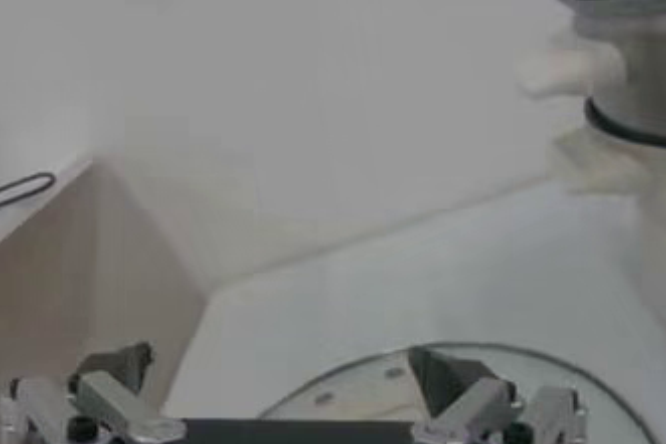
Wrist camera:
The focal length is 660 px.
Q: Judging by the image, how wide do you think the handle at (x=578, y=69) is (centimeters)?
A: 5.2 cm
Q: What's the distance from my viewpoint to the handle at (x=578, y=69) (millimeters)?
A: 331 mm
